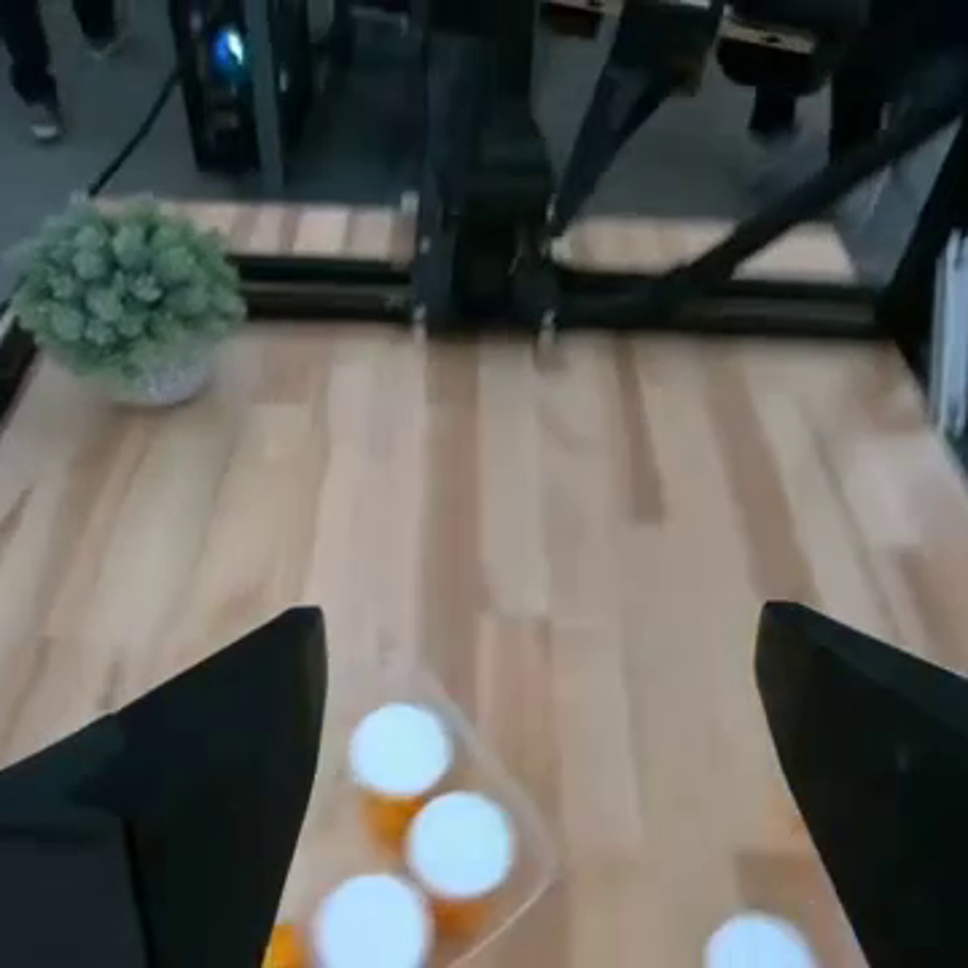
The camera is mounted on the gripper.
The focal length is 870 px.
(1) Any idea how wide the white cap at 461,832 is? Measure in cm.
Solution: 4.7
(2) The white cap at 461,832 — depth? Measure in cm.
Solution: 38.0
